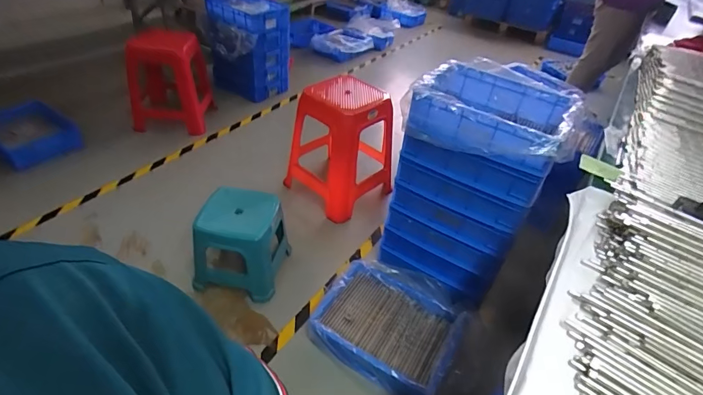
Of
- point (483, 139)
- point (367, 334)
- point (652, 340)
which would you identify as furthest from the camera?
point (367, 334)

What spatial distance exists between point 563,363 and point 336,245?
1.25 metres

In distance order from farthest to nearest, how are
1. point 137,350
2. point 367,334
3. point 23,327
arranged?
point 367,334
point 137,350
point 23,327

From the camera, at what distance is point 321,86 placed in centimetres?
173.1

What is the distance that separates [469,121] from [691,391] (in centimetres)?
72.7

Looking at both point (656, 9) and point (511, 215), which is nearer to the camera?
point (511, 215)

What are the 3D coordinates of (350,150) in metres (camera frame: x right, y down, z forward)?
(-0.005, -0.196, 1.630)

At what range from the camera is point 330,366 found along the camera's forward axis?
1.21 m

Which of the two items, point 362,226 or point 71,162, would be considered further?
point 71,162

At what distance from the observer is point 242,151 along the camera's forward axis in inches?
85.15

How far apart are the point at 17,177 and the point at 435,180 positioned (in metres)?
2.00

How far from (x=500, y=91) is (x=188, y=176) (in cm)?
159.1

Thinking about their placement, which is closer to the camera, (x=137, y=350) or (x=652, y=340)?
(x=137, y=350)

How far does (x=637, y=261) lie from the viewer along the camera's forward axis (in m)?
0.55

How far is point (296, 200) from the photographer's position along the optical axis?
5.962 feet

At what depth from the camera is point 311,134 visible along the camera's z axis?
6.300ft

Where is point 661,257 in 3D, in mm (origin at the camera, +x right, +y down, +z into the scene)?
(426, 82, 542)

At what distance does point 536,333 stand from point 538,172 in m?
0.58

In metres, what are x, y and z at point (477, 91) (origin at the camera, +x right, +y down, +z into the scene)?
(0.395, -0.333, 1.234)

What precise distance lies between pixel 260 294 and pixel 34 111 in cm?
163.5

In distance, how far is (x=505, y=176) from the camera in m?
1.04

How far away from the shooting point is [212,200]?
4.483 ft

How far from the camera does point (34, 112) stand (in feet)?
6.51
